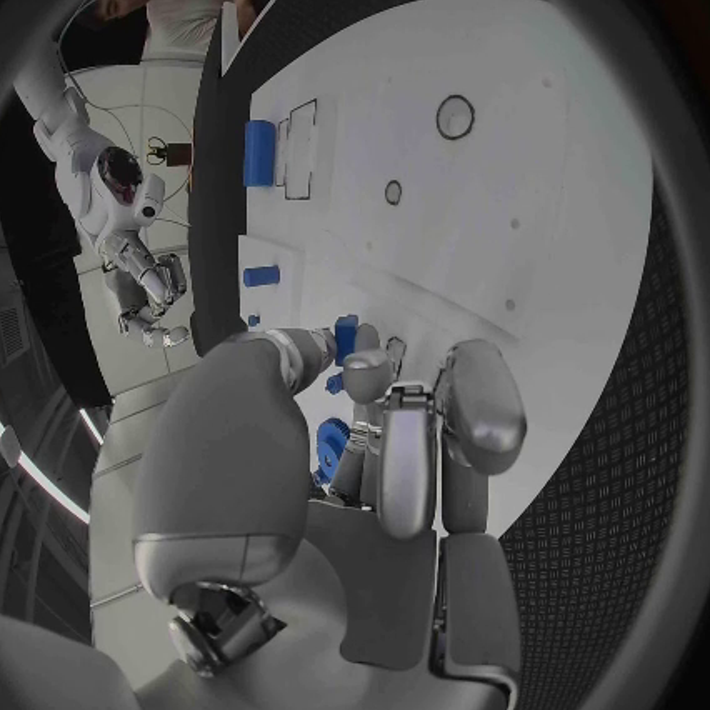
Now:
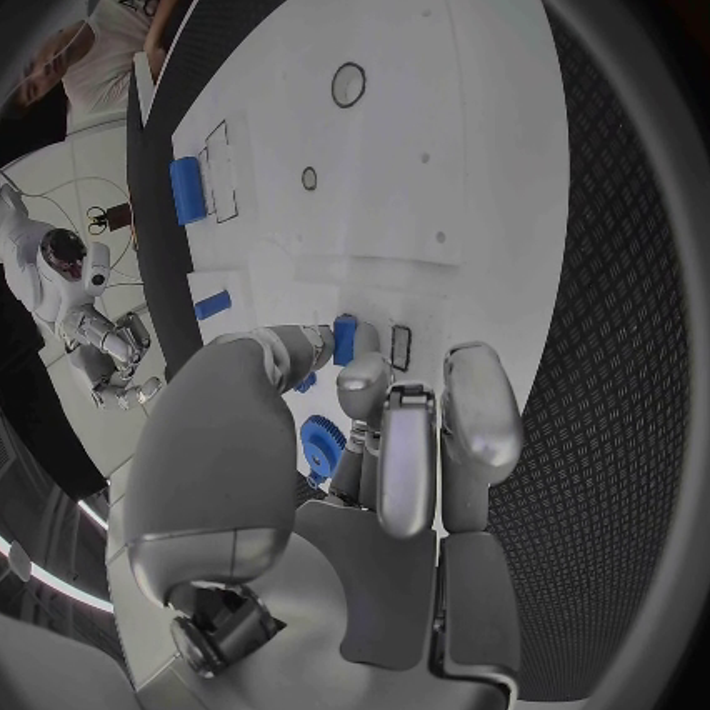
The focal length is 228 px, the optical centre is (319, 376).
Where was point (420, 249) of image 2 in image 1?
[488, 307]
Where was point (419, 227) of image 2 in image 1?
[492, 286]
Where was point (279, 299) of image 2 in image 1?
[331, 296]
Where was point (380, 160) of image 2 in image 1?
[470, 206]
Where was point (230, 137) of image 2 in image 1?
[318, 118]
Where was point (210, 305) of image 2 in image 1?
[258, 276]
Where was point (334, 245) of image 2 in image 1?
[403, 268]
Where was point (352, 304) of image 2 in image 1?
[408, 332]
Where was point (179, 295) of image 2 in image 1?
[225, 253]
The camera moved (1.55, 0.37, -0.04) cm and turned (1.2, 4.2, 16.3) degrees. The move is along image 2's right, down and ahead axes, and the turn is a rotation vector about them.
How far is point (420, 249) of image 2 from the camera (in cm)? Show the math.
Match in image 1: (488, 307)
Lens distortion: too large to triangulate
Estimated depth ≈ 9.8 cm
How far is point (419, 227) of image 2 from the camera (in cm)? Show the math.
Match in image 1: (492, 286)
Lens distortion: too large to triangulate
Estimated depth ≈ 9.4 cm
